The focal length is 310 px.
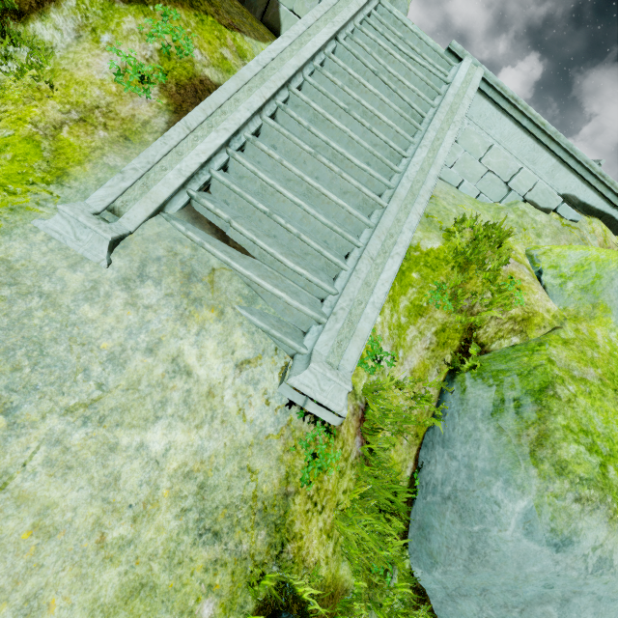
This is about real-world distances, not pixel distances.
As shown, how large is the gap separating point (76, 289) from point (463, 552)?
16.4 ft

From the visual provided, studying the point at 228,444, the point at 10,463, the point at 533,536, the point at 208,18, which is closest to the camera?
the point at 10,463

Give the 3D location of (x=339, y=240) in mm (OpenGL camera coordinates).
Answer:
(395, 885, -4016)

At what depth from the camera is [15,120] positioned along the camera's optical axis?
2865 millimetres

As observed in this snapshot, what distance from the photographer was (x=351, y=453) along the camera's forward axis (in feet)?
11.9

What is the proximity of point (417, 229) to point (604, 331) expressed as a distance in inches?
138

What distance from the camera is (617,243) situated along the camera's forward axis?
7.33 metres

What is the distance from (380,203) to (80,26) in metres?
3.89

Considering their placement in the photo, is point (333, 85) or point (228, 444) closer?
point (228, 444)

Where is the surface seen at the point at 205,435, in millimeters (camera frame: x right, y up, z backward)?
(-895, -1086, -2664)

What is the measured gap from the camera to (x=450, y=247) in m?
5.18

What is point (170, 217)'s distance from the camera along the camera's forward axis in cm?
320

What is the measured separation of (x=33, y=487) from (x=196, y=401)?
3.66 ft

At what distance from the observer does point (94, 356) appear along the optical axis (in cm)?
239

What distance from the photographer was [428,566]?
4.03 meters

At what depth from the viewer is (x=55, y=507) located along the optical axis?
2004 millimetres

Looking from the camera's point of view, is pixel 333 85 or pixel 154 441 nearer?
pixel 154 441

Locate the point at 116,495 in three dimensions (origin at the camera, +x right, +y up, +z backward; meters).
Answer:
(-1.37, -1.33, -2.20)

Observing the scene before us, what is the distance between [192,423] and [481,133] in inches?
311

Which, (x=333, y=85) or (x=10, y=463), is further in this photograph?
(x=333, y=85)

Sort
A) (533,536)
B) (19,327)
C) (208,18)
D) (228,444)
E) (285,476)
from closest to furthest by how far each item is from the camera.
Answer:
(19,327) → (228,444) → (285,476) → (533,536) → (208,18)

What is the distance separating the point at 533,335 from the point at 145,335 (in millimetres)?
5396

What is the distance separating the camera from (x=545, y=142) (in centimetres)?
673
